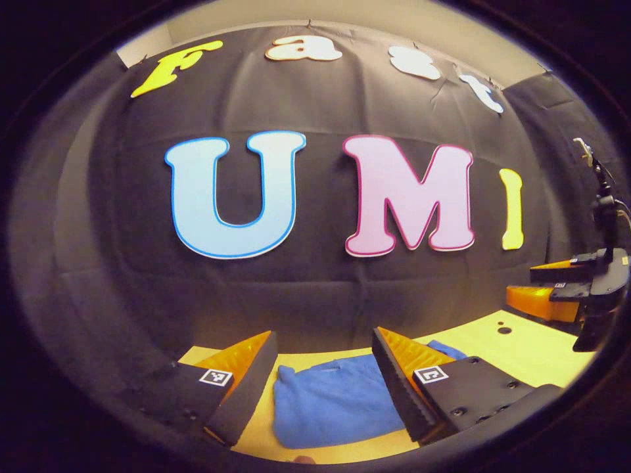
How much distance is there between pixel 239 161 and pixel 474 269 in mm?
647

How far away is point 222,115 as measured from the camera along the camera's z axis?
0.366 metres

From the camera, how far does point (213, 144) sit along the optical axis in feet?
1.235

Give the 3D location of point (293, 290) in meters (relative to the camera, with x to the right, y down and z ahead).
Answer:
(-0.046, 0.125, 0.420)

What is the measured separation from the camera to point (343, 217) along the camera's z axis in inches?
16.53

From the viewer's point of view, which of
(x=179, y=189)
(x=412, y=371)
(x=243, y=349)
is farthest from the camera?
(x=179, y=189)

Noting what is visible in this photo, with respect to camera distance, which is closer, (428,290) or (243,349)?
(243,349)

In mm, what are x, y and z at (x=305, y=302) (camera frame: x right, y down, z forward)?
(-22, 158, 424)

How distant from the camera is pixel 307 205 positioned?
0.411 m

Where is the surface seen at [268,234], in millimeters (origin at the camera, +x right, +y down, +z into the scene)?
(-92, -5, 403)

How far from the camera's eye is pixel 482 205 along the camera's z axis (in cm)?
42.5

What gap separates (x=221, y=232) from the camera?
1.282ft

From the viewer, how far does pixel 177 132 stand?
14.03 inches

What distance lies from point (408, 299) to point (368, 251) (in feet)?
0.587

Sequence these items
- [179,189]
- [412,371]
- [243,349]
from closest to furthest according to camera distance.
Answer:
[412,371]
[243,349]
[179,189]

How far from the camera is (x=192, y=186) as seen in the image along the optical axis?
0.374m

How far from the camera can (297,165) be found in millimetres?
404

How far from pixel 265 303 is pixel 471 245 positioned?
532 mm

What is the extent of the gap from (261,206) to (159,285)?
1.081 feet

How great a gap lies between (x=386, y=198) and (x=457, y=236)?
8.72 inches

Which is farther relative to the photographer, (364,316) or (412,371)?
(364,316)

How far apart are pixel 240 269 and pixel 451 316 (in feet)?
1.865

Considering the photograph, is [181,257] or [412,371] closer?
[412,371]
